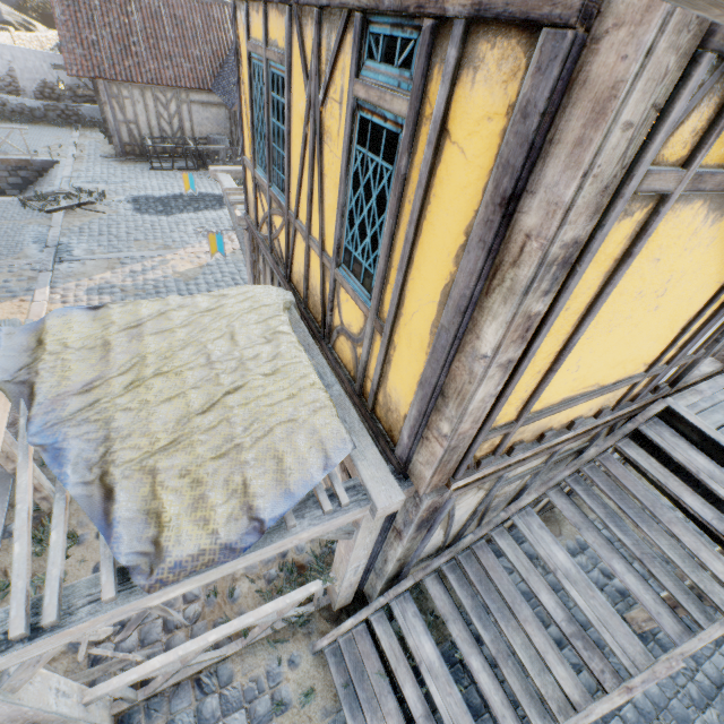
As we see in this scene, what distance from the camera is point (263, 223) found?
5.55m

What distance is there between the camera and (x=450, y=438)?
2.46 metres

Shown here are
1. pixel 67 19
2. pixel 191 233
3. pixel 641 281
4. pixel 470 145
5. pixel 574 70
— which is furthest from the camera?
pixel 67 19

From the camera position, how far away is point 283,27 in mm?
3438

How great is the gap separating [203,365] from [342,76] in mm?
2686

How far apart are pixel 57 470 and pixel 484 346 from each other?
3.01 metres

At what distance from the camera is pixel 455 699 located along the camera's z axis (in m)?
3.75

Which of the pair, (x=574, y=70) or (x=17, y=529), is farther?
(x=17, y=529)

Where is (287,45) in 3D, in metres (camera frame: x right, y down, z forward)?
(-0.68, -2.92, 3.34)

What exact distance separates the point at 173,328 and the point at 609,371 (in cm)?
417

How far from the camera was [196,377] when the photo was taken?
338cm

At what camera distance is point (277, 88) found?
12.8 feet

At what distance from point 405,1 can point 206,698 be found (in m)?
6.33

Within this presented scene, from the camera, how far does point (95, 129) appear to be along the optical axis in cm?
1955

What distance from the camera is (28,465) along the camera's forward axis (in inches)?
103

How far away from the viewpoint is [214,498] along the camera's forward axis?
2.56 m

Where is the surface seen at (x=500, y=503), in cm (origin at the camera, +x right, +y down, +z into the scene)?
(169, 173, 441)

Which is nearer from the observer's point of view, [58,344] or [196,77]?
[58,344]

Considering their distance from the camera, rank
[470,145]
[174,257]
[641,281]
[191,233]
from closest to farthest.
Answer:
[470,145], [641,281], [174,257], [191,233]

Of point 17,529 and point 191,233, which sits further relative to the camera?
point 191,233

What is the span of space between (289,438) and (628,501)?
12.2ft

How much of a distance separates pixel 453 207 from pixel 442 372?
967 millimetres

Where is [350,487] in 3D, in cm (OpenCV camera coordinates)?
(-10, 101, 293)
